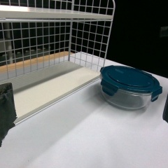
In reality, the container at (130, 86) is 14.6 centimeters wide.
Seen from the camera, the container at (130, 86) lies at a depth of 35.0 centimeters.
